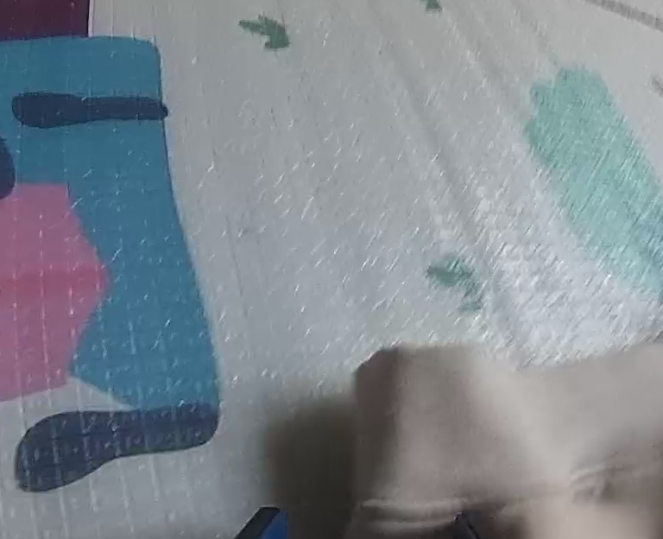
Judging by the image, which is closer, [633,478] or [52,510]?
[52,510]

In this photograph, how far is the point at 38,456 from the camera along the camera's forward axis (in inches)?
6.43

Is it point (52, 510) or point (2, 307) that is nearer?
point (52, 510)

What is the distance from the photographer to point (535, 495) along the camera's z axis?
169 mm

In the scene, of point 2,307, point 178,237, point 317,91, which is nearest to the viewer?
point 2,307

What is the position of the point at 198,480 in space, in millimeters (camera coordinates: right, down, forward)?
(-39, 60, 175)

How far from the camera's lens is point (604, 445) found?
0.691 ft

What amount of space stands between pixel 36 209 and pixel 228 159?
75 millimetres

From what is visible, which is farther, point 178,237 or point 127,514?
point 178,237

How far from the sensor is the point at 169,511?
0.167m

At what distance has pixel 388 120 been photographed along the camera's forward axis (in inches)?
11.23

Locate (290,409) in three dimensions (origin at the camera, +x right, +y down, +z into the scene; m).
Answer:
(-0.013, 0.044, 0.196)

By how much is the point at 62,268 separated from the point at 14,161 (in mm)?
51

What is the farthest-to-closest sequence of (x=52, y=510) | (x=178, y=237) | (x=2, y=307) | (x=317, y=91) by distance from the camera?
(x=317, y=91)
(x=178, y=237)
(x=2, y=307)
(x=52, y=510)

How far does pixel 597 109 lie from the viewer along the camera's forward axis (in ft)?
1.195

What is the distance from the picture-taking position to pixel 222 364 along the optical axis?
19.7cm

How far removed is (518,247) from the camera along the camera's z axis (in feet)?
0.885

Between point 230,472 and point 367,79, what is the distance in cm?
19.6

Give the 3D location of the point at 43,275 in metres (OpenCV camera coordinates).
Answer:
(-0.094, -0.001, 0.193)

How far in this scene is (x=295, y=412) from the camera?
0.644 ft

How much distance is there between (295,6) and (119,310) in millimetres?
195

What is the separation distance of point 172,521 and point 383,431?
66 mm

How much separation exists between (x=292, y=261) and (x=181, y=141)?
6.6 centimetres
